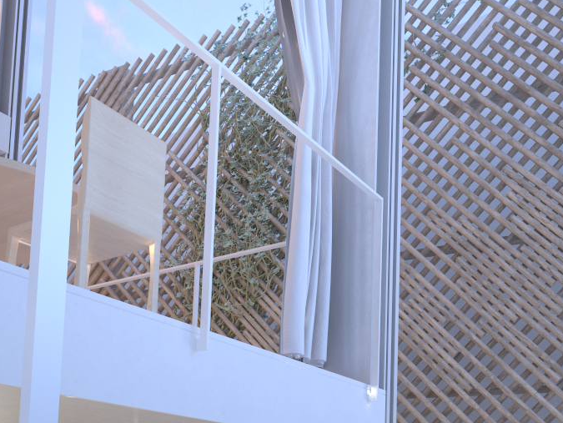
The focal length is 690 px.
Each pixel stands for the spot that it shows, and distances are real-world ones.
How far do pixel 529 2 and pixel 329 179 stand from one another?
8.32 feet

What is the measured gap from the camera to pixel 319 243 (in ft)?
6.10

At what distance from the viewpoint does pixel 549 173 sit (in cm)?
362

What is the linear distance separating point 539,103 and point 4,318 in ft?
11.2

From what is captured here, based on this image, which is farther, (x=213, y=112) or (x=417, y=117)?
(x=417, y=117)

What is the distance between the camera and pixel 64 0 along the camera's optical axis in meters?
0.41

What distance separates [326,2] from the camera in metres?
2.18

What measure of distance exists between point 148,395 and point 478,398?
2.65 meters

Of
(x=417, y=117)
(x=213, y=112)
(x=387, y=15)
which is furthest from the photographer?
(x=417, y=117)

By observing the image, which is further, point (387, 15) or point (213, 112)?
point (387, 15)

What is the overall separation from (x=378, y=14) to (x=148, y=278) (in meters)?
2.99

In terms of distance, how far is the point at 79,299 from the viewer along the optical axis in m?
1.04

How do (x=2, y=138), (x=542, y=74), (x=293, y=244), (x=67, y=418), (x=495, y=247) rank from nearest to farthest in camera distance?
(x=67, y=418) < (x=293, y=244) < (x=2, y=138) < (x=495, y=247) < (x=542, y=74)

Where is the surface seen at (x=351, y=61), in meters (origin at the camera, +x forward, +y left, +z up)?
(2.14, -0.19, 0.39)

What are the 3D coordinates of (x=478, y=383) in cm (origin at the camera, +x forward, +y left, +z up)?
(334, -99, -82)

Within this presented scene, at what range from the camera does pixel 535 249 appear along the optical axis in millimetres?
3483

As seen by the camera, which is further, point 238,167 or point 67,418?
point 238,167

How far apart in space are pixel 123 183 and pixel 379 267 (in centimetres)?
73

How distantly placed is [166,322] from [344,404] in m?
0.61

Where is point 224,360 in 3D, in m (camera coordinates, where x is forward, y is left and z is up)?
(1.28, 0.11, -0.27)

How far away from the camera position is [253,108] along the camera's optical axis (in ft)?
15.4

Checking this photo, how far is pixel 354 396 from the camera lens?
1.65 m

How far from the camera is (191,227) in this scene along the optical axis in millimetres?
4588
